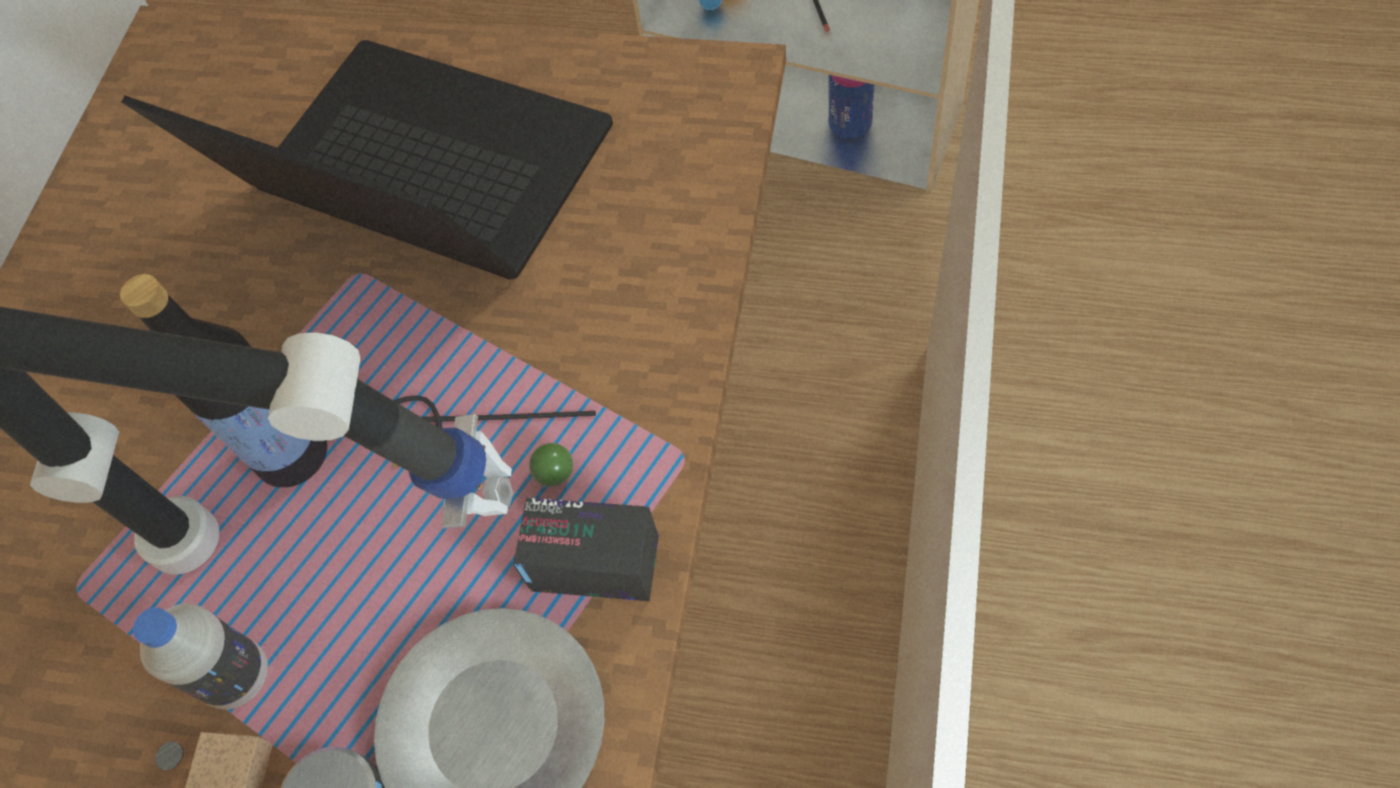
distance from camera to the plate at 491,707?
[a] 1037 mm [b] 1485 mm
a

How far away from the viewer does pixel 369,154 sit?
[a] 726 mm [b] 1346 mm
b

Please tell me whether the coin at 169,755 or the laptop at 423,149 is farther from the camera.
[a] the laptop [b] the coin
a

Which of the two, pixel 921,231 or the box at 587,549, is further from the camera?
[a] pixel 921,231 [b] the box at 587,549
a

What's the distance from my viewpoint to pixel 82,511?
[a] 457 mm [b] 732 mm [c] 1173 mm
c

